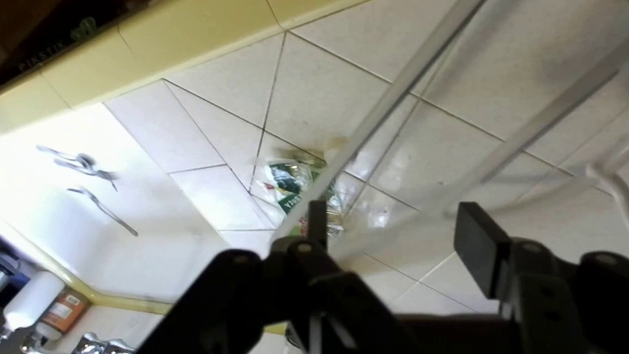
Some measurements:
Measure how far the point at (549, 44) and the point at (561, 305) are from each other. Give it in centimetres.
19.7 centimetres.

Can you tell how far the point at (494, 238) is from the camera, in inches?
5.3 inches.

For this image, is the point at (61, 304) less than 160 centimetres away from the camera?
Yes.

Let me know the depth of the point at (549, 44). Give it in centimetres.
23.6 centimetres.

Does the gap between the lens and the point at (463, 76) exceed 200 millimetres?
Yes.

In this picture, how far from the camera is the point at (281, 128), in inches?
14.6 inches.

